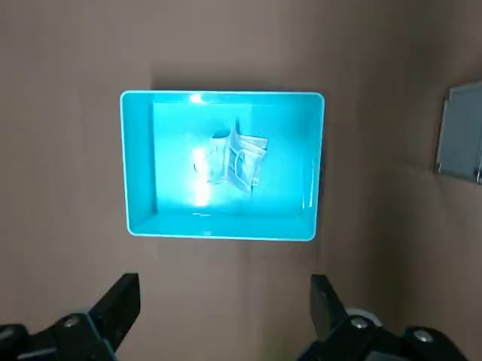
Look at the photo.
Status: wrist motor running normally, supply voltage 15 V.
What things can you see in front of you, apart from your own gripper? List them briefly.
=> blue tray, crumpled face mask, grey object at the right edge
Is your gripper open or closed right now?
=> open
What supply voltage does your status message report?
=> 15 V
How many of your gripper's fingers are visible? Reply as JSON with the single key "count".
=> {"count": 2}
The used mask at 239,159 within 60 centimetres of the fingers' ends? Format: JSON
=> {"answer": true}
